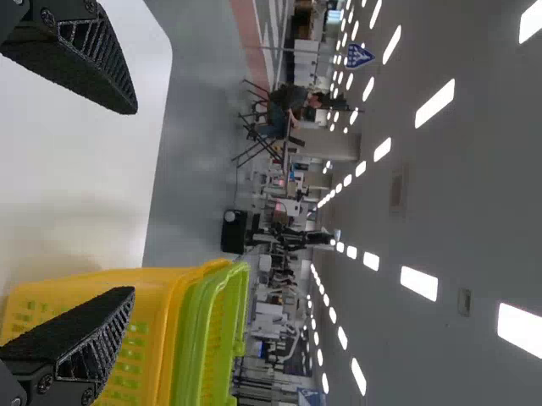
Q1. how far away is the spot at (538, 282) from the camera in this shot
In m, please.
A1. 2.34m.

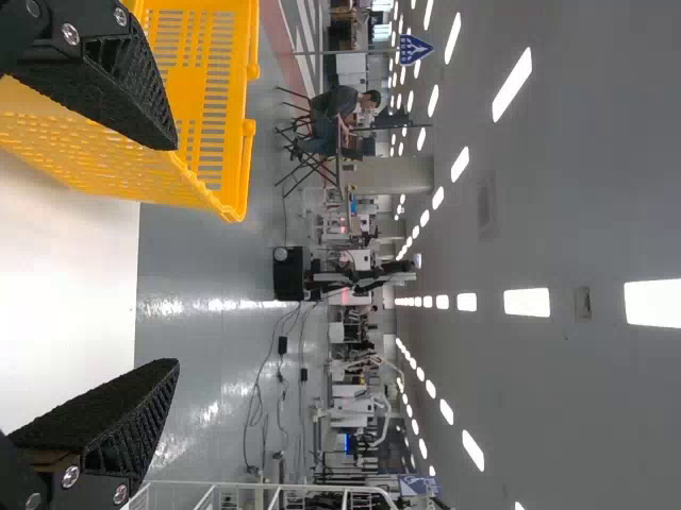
Q2. how far away is the spot at (558, 276) from the camera in this shot
In m, please.
A2. 3.71m.

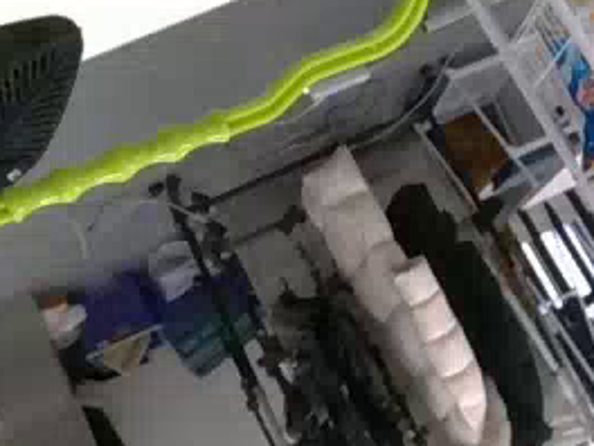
Q3. how far away is the spot at (5, 154) from the camera in this shot
In m, please.
A3. 0.30m.

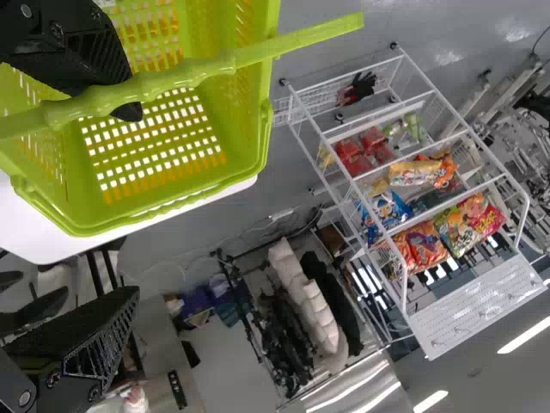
Q4. how far away is the spot at (374, 206) from the camera in this shot
In m, please.
A4. 1.61m.

